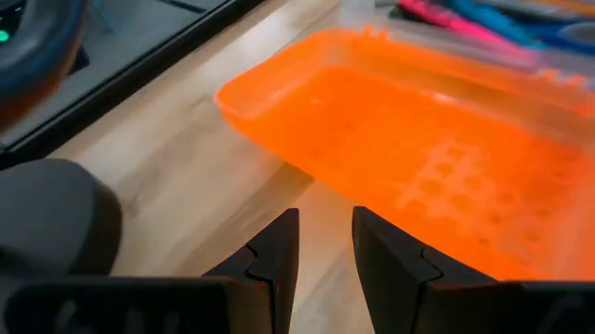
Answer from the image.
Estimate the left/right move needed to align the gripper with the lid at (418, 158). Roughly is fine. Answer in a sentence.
Lining my fingers up with the lid at (418, 158) takes a sideways move of 0.07 m to the right.

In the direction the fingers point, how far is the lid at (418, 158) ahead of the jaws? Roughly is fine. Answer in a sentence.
Measured along the approach axis, the fingertips are short of the lid at (418, 158) by 0.09 m.

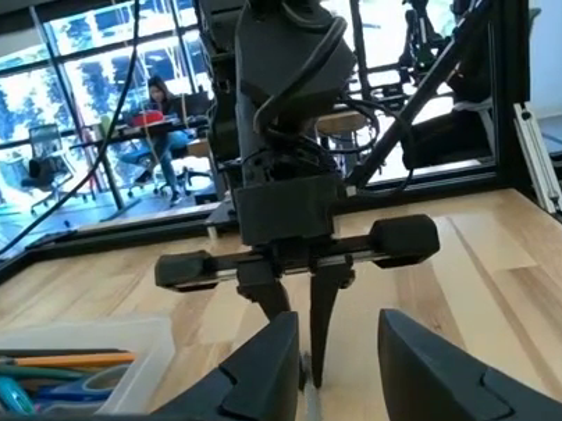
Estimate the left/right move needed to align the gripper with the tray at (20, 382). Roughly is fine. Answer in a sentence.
Lining my fingers up with the tray at (20, 382) takes a sideways move of 0.22 m to the left.

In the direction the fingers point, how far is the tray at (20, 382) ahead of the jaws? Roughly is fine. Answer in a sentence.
Measured along the approach axis, the fingertips are short of the tray at (20, 382) by 0.19 m.

